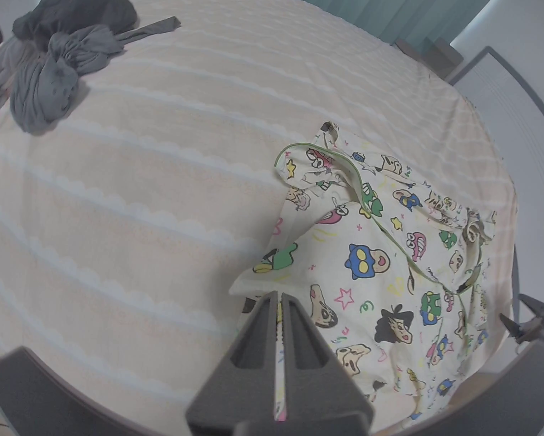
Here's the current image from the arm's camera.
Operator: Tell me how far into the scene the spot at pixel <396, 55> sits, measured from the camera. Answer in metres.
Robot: 0.571
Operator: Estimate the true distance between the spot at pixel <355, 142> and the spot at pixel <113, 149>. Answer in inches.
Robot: 12.6
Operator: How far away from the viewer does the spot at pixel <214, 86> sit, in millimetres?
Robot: 224
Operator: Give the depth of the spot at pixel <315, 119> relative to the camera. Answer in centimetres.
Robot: 25.4
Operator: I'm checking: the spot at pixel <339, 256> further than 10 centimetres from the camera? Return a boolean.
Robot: true
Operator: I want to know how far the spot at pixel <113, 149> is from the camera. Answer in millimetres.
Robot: 163
